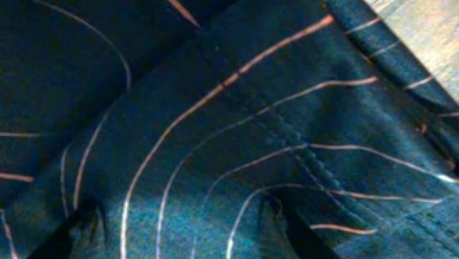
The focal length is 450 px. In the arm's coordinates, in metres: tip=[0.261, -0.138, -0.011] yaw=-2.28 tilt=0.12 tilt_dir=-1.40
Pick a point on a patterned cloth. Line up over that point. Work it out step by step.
Patterned cloth: pixel (54, 31)
Going straight down, the gripper lands at: (176, 221)
Gap right in the image ≈ -0.023 m
Gap up in the image ≈ 0.044 m
Image right, in the arm's axes = (cos(yaw), sin(yaw)) = (cos(-2.28), sin(-2.28)) = (-0.651, -0.759)
Image up, in the arm's axes = (-sin(yaw), cos(yaw)) = (0.759, -0.651)
Move = gap right × image right + gap up × image up = -0.023 × (-0.651, -0.759) + 0.044 × (0.759, -0.651) = (0.048, -0.011) m
Goal = tip + move = (0.261, -0.138) + (0.048, -0.011) = (0.309, -0.149) m
Distance to move = √(0.048² + (-0.011)²) = 0.049 m
Lined up before moving (within 0.02 m)? 0.049 ≥ 0.02, so no
